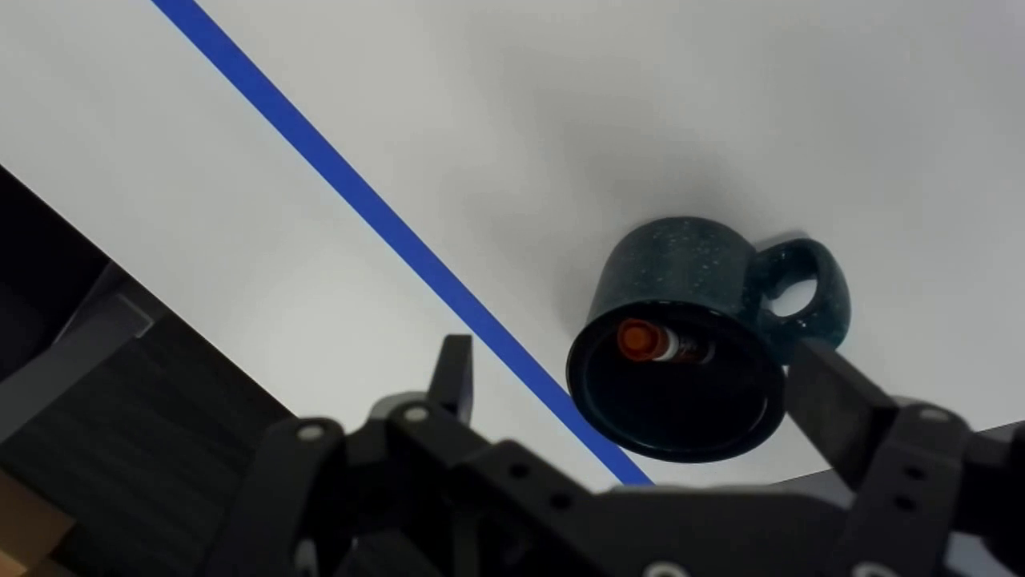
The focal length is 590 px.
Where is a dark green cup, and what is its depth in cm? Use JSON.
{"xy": [689, 281], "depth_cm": 26.7}
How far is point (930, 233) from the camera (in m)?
0.29
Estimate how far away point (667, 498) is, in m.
0.10
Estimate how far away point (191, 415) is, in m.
2.35
